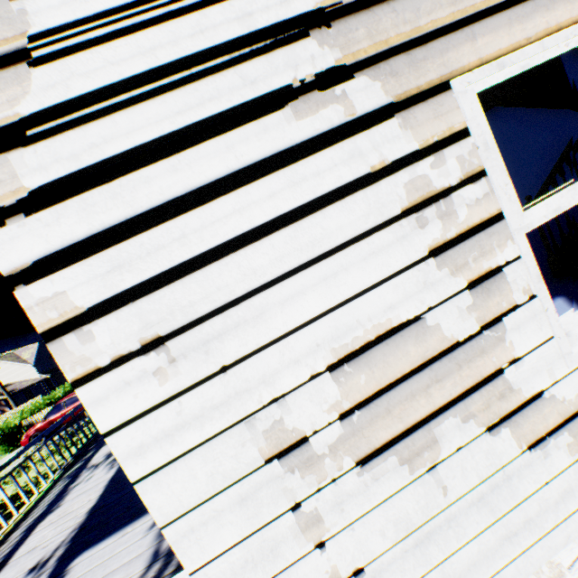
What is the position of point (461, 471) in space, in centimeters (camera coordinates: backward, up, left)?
(-145, -92, -86)

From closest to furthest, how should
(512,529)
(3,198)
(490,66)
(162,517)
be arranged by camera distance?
(3,198), (162,517), (490,66), (512,529)

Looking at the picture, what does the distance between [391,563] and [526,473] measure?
33.1 inches

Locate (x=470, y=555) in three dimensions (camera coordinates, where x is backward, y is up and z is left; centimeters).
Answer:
(-147, -136, -93)

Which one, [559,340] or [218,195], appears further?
[559,340]

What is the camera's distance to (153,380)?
3.88ft

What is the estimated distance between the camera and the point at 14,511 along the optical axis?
5449mm

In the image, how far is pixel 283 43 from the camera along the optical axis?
124 centimetres

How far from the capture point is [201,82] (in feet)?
3.89

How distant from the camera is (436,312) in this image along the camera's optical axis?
1.40 meters

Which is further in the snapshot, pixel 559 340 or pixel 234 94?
pixel 559 340

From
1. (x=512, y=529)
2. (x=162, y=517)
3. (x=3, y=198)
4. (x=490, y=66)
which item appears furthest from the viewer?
(x=512, y=529)

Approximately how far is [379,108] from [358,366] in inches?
46.8

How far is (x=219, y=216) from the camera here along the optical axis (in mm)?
1212

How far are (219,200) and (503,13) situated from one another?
5.55 feet

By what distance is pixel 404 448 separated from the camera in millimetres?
1392

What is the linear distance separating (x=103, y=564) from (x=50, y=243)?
4154 millimetres

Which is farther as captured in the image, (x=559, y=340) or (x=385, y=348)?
(x=559, y=340)

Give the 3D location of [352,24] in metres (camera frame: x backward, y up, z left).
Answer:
(-1.29, 1.18, -0.29)

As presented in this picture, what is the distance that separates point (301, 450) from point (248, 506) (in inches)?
12.8

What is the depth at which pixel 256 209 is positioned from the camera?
124 centimetres

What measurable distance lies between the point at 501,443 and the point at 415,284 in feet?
3.16

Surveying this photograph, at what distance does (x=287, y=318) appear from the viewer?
127cm
